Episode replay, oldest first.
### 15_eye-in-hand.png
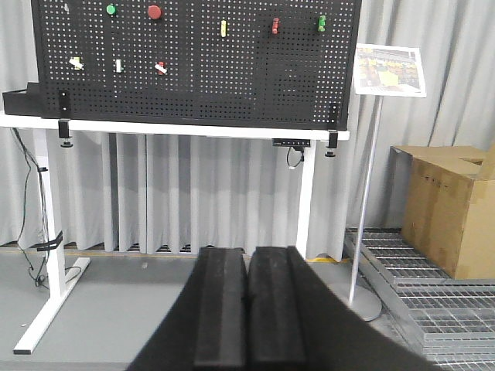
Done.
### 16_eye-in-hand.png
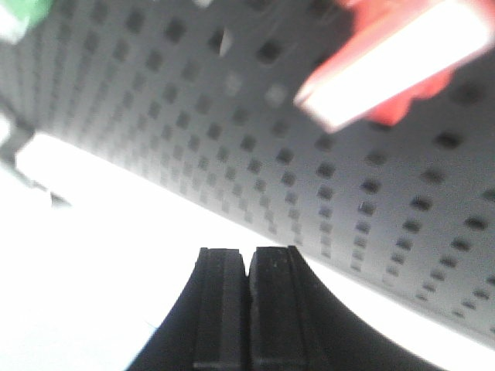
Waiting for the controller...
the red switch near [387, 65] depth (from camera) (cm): 9
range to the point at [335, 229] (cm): 18
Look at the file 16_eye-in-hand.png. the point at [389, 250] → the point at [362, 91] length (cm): 10
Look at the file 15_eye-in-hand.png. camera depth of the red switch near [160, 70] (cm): 120
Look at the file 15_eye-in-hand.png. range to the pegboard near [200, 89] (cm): 123
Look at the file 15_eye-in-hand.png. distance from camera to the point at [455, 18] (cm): 200
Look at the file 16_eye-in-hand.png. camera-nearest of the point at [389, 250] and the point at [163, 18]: point at [163, 18]
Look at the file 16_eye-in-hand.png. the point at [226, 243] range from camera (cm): 26
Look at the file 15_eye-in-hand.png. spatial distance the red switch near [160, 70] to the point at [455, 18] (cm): 165
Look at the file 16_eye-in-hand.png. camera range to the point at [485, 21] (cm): 7
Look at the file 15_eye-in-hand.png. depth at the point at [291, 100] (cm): 126
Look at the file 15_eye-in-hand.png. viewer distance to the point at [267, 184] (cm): 207
